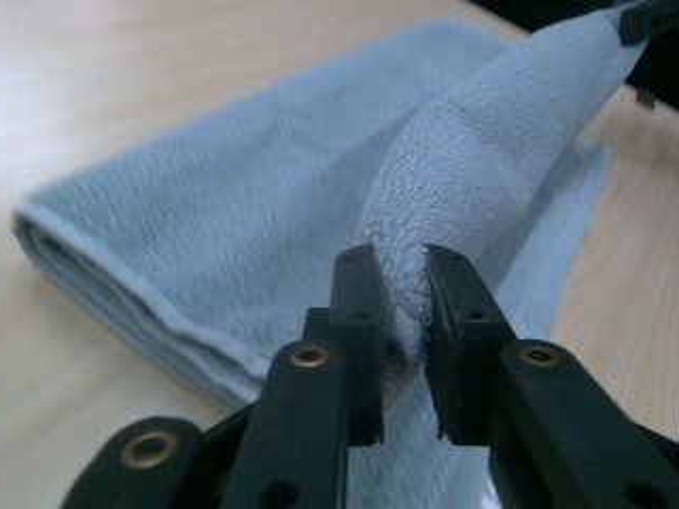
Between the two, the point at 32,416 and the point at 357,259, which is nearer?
the point at 357,259

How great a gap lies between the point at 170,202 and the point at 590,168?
1.116ft

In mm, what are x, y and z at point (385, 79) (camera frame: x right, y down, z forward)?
(37, -142, 371)

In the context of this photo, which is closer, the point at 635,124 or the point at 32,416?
the point at 32,416

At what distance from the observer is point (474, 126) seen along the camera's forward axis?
0.597ft

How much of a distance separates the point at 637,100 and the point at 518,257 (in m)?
0.405

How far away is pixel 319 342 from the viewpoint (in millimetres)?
73

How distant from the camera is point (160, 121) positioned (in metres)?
0.280

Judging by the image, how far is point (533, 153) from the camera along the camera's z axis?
0.646 feet

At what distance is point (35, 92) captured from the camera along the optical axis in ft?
0.886

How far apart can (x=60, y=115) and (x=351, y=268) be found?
0.243 m

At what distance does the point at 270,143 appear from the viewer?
27.6 cm

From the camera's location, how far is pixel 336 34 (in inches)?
16.96

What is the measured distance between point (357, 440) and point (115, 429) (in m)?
0.122

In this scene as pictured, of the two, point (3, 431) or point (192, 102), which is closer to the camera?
point (3, 431)

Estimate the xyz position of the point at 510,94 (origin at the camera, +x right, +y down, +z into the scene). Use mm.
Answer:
(77, -72, 203)

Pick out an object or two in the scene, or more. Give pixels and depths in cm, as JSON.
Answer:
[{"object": "towel", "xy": [255, 200], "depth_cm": 24.2}]

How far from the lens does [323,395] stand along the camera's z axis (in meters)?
0.061
